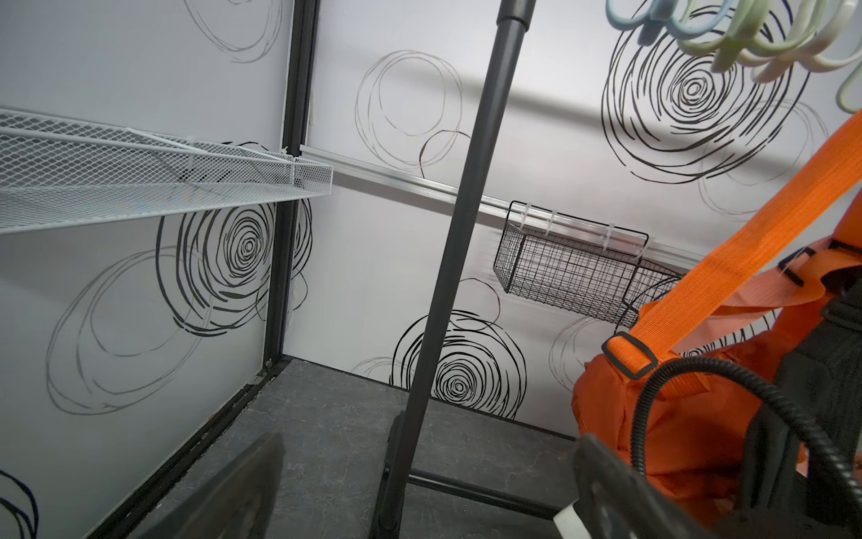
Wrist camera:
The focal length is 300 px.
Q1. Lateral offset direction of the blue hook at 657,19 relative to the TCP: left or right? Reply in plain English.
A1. Horizontally, the blue hook at 657,19 is offset from the gripper to the right.

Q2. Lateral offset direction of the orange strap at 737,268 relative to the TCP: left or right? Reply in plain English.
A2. Horizontally, the orange strap at 737,268 is offset from the gripper to the right.

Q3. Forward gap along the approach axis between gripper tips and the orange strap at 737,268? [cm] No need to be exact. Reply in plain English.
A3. For the fingertips to be even with the orange strap at 737,268, the arm must advance 16 centimeters.

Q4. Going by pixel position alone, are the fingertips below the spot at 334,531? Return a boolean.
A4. False.

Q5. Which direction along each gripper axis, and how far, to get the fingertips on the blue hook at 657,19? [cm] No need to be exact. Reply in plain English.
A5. In the end effector's frame, the offset from the fingertips to the blue hook at 657,19 is 17 centimeters right, 14 centimeters up and 22 centimeters forward.

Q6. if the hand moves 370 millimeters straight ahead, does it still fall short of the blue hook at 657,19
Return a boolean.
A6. False

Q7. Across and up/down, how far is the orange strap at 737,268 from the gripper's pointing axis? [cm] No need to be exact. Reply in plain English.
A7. The alignment correction needed for the orange strap at 737,268 in the end effector's frame is 26 centimeters right and 2 centimeters down.

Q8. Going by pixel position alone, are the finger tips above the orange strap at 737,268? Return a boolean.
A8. False.

